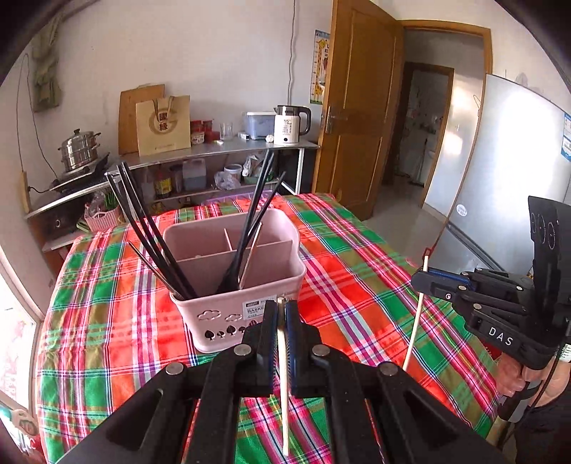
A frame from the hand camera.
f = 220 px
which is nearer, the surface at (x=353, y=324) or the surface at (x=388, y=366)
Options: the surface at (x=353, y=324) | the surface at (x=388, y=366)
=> the surface at (x=388, y=366)
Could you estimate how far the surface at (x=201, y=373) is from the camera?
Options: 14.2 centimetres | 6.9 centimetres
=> 6.9 centimetres
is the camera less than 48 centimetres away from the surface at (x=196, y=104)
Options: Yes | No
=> No
